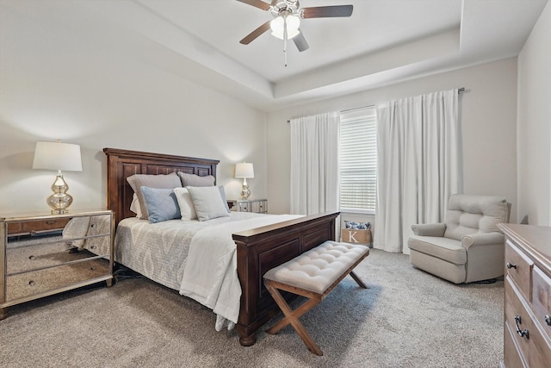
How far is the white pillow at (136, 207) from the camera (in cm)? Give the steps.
Edges: (134, 193), (139, 218)
Actual span ≈ 31.1 cm
Span in pixels = √((139 - 134)² + (218 - 193)²) = 25 px
Focal length ≈ 240 px
Depth = focal length · actual span / span in pixels = 240 · 31.1 / 25 = 298.6 cm
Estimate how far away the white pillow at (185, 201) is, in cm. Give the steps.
Edges: (180, 187), (189, 220)
Actual span ≈ 39.5 cm
Span in pixels = √((189 - 180)² + (220 - 187)²) = 34 px
Depth = focal length · actual span / span in pixels = 240 · 39.5 / 34 = 278.8 cm
